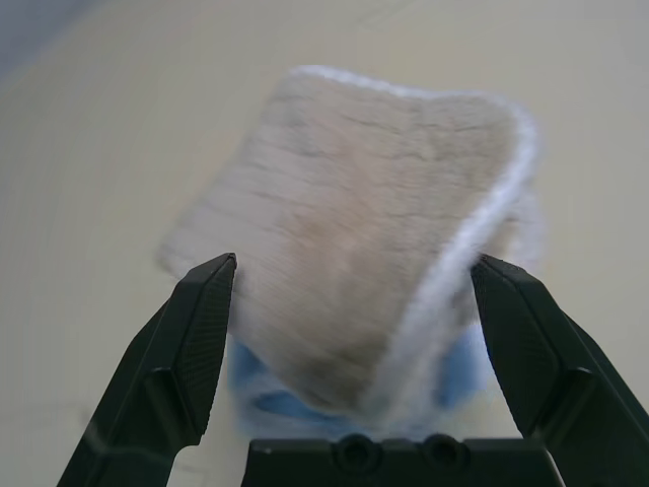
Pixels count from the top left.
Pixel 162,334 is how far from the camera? Somewhere near 87 mm.
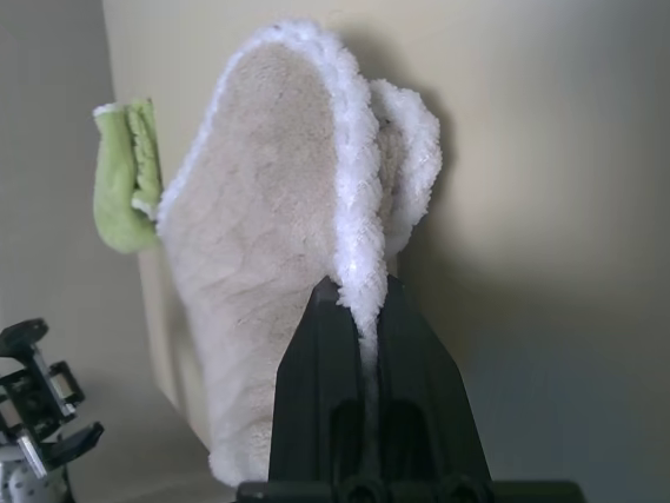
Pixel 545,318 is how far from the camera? Somewhere near 133 mm.
